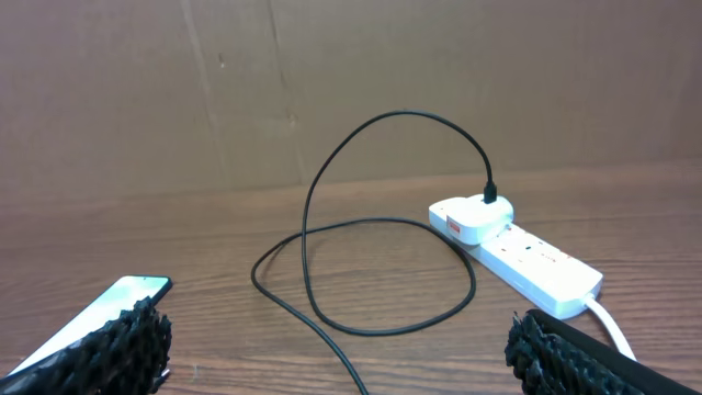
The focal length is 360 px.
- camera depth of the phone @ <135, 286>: 41.9 centimeters.
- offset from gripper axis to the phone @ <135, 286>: Left 25.4 centimeters, down 20.1 centimeters.
